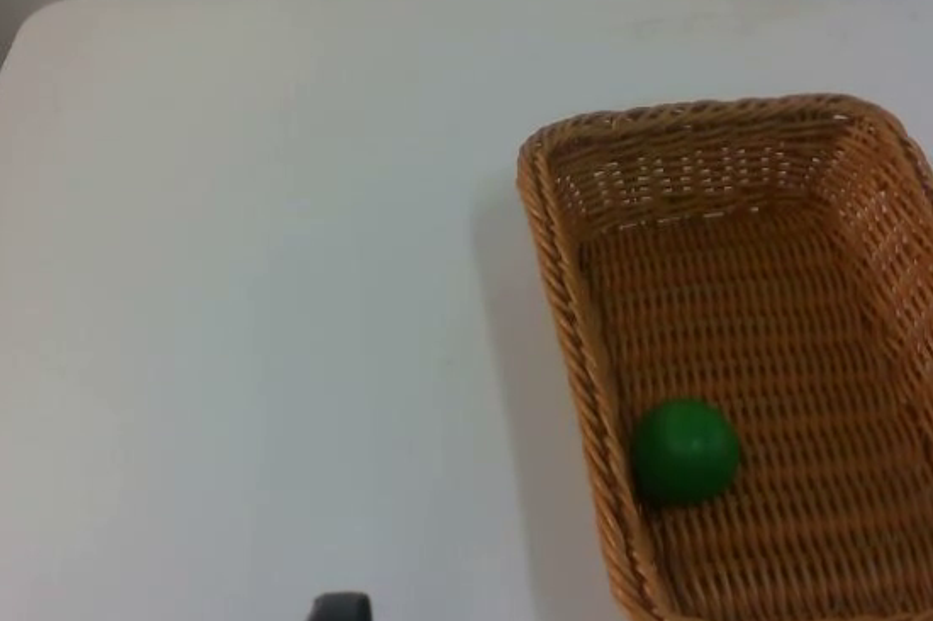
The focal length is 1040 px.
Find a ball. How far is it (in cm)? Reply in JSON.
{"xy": [684, 450], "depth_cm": 43.4}
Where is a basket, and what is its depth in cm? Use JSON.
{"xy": [570, 338], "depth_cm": 46.0}
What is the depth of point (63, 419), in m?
0.52
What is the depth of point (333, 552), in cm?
46.0
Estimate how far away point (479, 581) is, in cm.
44.6
